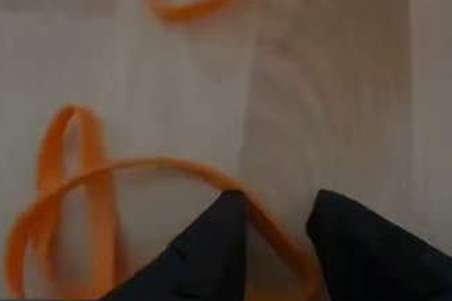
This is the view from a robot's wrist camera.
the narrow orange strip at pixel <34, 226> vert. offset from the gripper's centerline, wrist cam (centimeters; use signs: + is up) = -0.4
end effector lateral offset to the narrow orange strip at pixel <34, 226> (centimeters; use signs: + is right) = -6.3
